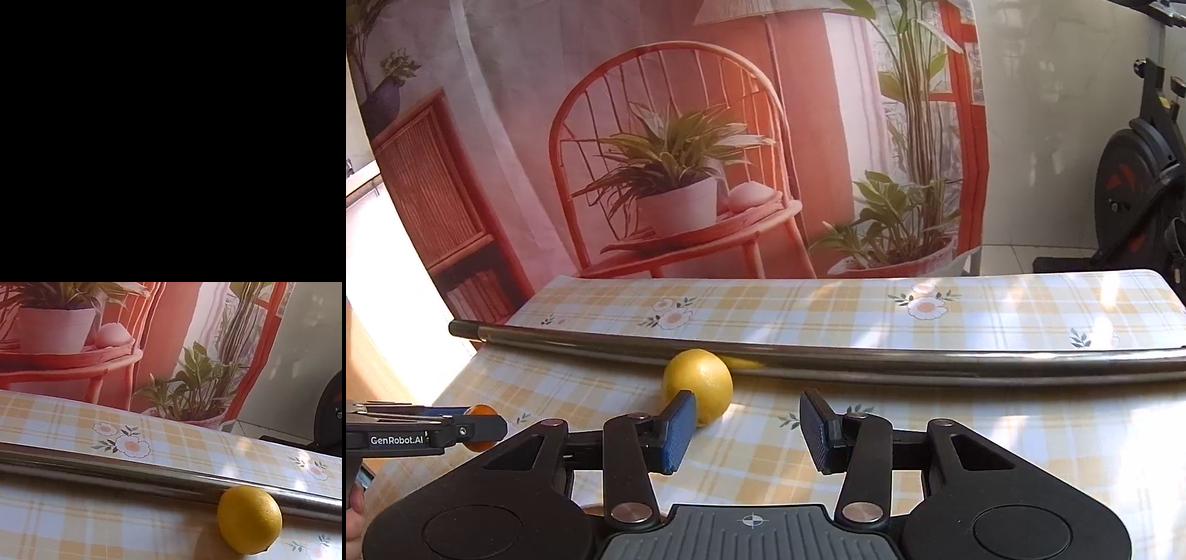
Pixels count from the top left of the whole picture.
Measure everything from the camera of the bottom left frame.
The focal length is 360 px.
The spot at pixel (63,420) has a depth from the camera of 39.3 centimetres.
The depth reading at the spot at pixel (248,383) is 110.3 centimetres.
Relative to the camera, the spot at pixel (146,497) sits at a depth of 32.4 centimetres.
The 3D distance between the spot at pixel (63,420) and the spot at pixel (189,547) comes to 20.3 centimetres.
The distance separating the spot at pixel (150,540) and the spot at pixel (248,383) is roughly 88.7 centimetres.
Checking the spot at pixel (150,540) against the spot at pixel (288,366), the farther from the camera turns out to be the spot at pixel (288,366).
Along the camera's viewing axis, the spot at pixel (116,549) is 26.4 centimetres out.
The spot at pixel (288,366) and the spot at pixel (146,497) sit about 135.2 centimetres from each other.
